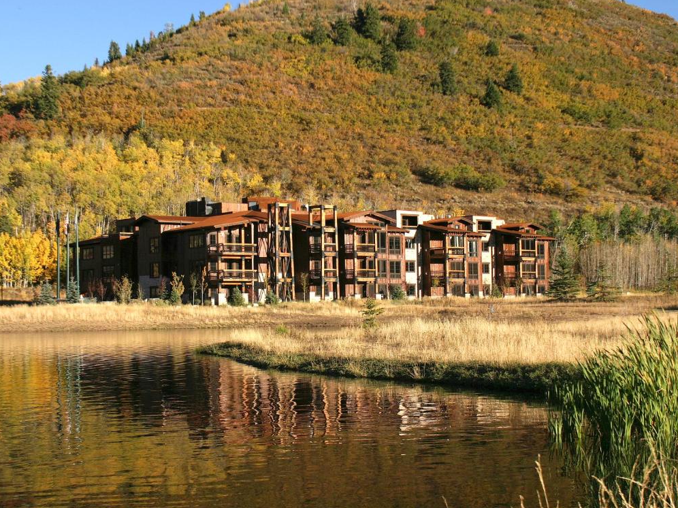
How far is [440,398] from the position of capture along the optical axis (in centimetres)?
2490

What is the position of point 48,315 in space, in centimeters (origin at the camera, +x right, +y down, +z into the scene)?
(-2187, 462, 6238)

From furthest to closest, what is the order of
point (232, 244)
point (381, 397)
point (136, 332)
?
point (232, 244) > point (136, 332) > point (381, 397)

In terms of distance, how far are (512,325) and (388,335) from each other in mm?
5817

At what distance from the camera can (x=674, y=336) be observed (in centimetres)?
1320

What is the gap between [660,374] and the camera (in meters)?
12.7

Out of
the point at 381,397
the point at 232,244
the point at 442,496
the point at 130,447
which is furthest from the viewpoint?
the point at 232,244

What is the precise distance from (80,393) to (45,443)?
805 centimetres

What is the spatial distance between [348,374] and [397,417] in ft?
27.4

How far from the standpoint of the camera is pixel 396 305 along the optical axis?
72.5 meters

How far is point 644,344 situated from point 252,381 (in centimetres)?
1821

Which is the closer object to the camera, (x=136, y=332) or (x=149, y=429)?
(x=149, y=429)

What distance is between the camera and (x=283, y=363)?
109 feet

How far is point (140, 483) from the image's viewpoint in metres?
15.7

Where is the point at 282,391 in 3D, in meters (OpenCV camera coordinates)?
(-1.86, 4.50, 27.12)

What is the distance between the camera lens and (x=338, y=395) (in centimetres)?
2594

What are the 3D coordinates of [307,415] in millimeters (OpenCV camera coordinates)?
(-859, 4394, 22483)

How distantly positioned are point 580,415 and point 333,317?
4694 centimetres

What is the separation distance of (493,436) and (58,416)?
12.1 m

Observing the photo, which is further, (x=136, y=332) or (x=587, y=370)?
(x=136, y=332)

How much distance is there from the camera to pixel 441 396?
25296 mm

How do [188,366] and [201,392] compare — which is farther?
[188,366]

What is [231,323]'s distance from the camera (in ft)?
198
